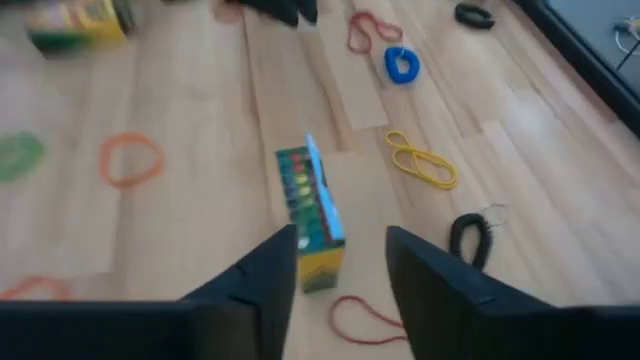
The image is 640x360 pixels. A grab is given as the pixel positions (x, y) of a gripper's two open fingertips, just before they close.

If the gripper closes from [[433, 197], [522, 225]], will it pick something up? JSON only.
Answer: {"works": false, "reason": "slips"}

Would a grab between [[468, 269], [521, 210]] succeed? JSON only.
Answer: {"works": false, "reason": "slips"}

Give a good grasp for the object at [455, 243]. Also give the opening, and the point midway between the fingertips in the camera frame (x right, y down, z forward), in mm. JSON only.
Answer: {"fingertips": [[437, 226], [501, 248]], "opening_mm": 55, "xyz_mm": [131, 48, 277]}

